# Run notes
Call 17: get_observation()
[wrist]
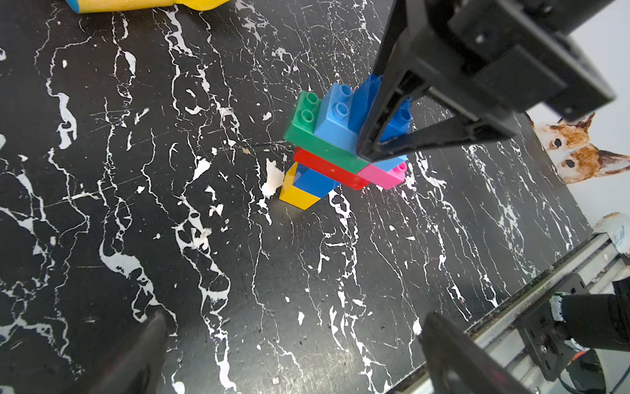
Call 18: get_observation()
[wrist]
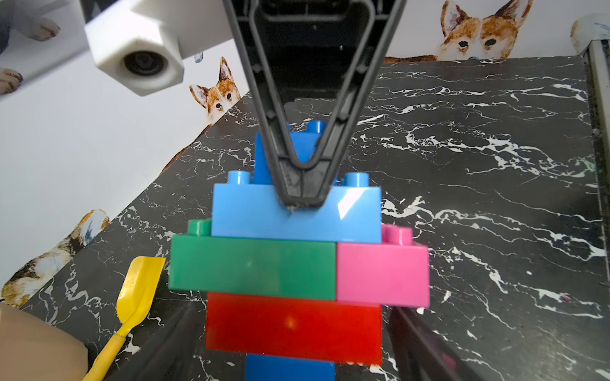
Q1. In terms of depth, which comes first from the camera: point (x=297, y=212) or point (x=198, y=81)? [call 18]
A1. Point (x=297, y=212).

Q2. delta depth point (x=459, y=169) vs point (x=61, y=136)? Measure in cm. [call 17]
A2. Roughly 23.8 centimeters.

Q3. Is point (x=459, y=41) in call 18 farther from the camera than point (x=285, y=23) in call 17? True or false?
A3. True.

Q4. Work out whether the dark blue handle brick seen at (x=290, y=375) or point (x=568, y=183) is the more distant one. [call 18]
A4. Point (x=568, y=183).

